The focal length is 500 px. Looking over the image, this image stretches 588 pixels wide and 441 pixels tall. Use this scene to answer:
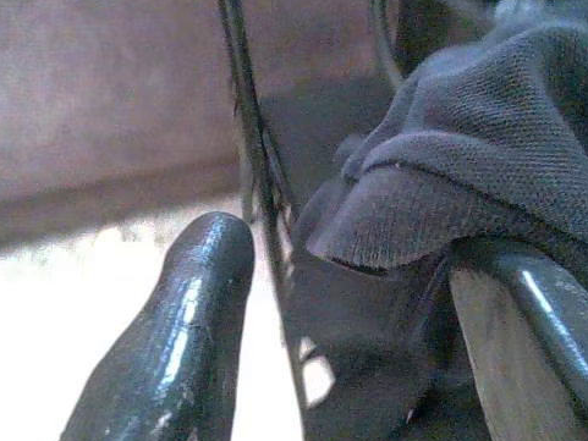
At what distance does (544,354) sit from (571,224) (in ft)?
0.10

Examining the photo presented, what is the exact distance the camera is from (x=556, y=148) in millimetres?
88

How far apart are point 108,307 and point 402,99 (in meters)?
0.85

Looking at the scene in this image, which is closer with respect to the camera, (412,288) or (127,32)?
(412,288)

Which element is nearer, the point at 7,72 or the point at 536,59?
the point at 536,59

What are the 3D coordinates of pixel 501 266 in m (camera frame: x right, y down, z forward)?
(0.034, 0.008, 0.079)

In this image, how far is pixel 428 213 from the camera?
9.5 centimetres

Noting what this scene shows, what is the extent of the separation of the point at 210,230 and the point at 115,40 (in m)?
0.58

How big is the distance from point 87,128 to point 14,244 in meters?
0.37

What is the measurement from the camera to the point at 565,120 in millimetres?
95

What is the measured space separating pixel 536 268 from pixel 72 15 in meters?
0.66

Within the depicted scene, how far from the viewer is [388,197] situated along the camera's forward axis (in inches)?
3.94

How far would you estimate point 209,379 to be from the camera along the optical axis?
0.06 metres

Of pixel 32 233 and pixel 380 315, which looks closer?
pixel 380 315

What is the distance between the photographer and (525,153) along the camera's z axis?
0.289 ft

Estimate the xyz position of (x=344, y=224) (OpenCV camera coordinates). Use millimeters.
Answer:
(11, 1, 109)

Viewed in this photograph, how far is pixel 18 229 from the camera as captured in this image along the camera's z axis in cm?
80.0

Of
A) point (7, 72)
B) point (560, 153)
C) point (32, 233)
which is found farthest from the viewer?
point (32, 233)

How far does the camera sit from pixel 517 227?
8.7 centimetres

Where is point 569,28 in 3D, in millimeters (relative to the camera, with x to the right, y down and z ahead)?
(53, -37, 93)

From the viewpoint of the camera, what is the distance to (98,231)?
935 mm

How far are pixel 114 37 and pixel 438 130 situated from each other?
590mm

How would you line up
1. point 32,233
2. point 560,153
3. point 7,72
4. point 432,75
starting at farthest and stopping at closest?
point 32,233
point 7,72
point 432,75
point 560,153
